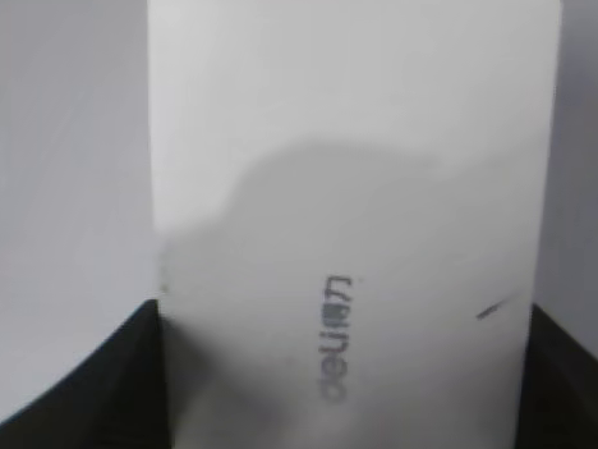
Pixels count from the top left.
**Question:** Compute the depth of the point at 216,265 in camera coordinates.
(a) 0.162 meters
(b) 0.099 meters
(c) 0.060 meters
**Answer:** (b)

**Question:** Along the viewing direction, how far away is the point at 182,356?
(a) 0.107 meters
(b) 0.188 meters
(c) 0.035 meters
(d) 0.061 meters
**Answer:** (a)

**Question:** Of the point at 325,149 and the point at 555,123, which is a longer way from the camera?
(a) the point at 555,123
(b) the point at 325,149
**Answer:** (a)

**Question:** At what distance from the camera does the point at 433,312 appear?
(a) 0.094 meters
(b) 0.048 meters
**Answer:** (a)

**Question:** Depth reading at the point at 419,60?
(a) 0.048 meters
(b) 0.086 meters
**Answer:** (b)

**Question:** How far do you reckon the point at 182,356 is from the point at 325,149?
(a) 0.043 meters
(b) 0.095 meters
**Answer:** (a)

